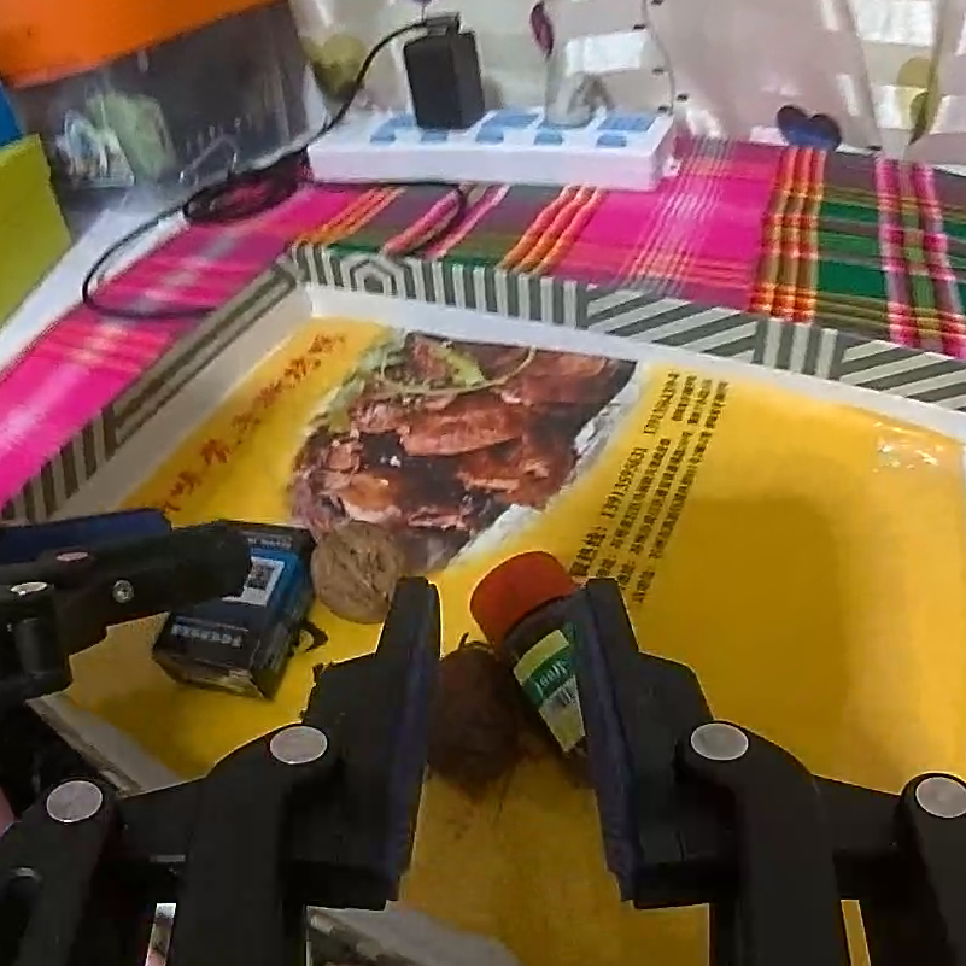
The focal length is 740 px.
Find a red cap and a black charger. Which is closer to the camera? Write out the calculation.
Red cap: at (520, 584), depth: about 18.1 cm
Black charger: at (440, 66), depth: about 45.3 cm
Comparison: 18.1 < 45.3
Closer to the camera: red cap
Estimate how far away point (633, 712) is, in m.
0.09
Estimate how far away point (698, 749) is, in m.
0.07
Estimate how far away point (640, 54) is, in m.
0.47
